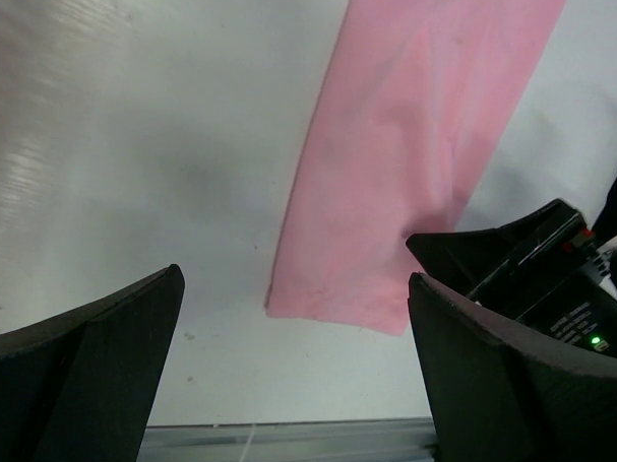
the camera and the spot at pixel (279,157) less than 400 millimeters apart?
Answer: yes
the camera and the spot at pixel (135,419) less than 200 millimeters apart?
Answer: yes
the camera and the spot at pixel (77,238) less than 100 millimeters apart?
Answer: no
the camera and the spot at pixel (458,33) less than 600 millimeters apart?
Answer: yes
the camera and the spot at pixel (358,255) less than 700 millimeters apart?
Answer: yes
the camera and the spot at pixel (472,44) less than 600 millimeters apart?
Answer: yes
